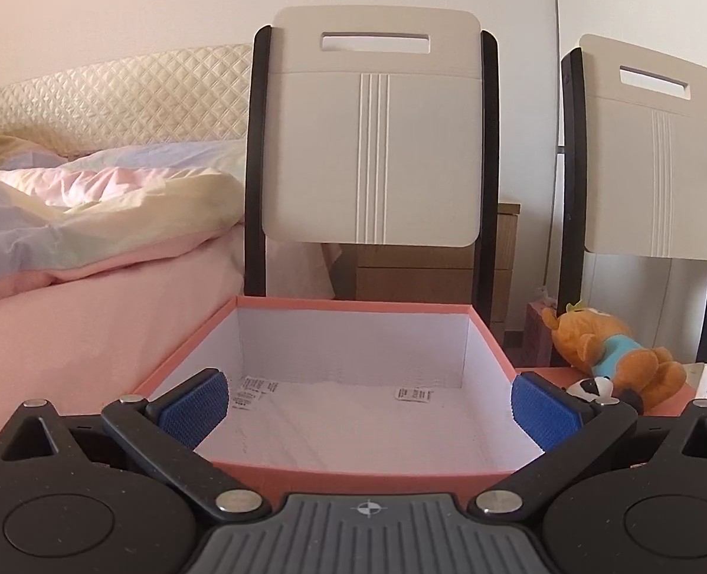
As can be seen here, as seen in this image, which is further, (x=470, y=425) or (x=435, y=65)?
(x=435, y=65)

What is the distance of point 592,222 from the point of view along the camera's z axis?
1.807ft

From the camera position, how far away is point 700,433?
0.074 metres

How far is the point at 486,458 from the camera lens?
40.1 centimetres

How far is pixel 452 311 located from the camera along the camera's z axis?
0.526 metres

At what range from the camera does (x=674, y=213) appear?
0.541 metres

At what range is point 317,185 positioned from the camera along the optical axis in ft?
1.851

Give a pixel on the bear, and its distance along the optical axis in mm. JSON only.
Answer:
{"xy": [610, 357], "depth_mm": 427}

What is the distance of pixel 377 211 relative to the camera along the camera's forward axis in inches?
22.30

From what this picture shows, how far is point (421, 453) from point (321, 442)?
0.103 meters

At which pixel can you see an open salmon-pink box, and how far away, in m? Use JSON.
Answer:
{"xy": [350, 478], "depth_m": 0.222}

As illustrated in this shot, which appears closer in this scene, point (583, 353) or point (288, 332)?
point (583, 353)

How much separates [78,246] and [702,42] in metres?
1.054

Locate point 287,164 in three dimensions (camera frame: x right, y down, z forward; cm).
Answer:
(-8.7, -16.0, 56.1)

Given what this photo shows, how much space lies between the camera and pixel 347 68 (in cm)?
53.3

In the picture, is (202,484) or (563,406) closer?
(202,484)

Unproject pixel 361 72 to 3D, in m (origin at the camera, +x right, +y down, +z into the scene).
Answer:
(0.009, -0.282, 0.534)

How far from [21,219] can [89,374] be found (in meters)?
0.254

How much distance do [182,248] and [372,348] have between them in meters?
0.265
